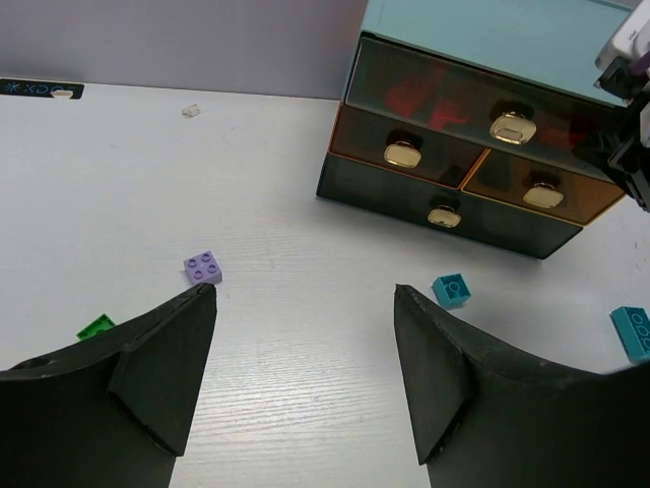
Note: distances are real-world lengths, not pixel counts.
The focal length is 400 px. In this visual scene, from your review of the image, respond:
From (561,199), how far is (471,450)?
1.499 ft

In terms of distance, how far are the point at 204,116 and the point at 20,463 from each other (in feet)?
1.940

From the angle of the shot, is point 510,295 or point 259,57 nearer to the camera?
point 510,295

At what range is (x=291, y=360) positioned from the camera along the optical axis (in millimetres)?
417

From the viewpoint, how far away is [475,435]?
7.2cm

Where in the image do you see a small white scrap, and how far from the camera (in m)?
[189, 109], 0.592 m

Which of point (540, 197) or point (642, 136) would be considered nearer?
point (642, 136)

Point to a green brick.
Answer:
[98, 327]

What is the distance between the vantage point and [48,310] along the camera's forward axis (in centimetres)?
40.0

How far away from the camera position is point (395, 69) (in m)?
0.373

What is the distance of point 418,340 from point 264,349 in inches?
12.90

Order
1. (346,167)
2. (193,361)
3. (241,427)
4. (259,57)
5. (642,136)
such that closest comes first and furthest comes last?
1. (193,361)
2. (642,136)
3. (241,427)
4. (346,167)
5. (259,57)

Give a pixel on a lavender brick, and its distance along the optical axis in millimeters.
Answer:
(204,268), 435 millimeters

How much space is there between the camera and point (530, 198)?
0.453 m

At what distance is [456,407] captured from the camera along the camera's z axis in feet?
0.266

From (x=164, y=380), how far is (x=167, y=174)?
0.466 meters

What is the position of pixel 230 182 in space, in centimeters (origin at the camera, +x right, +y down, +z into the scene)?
(-11.6, -8.7, 53.1)

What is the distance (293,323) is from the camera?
0.439m

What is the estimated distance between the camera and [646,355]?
475 mm

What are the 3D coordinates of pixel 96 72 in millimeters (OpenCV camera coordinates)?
(-322, -256, 576)
